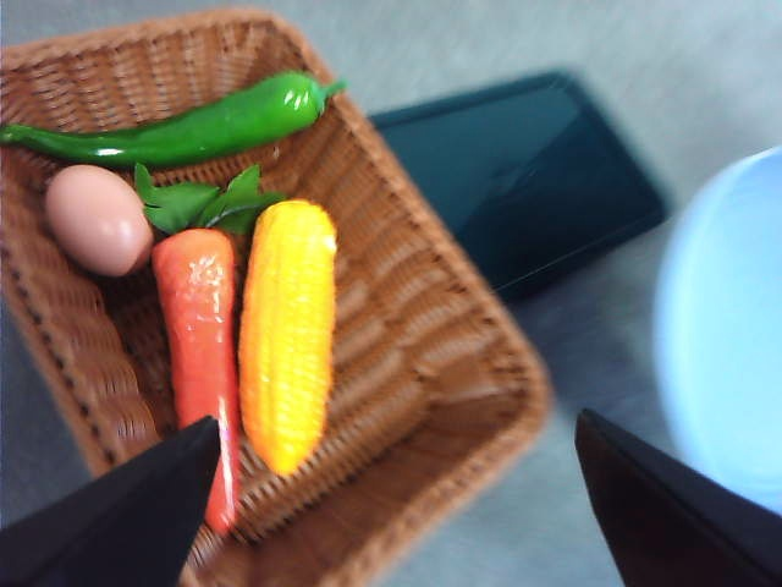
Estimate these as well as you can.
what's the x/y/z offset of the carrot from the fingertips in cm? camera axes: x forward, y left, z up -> [13.8, 9.6, 0.4]
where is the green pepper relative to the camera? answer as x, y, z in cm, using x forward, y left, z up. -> [30.9, 11.0, 9.3]
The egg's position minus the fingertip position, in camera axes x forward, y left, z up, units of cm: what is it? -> [14.0, 14.4, 6.6]
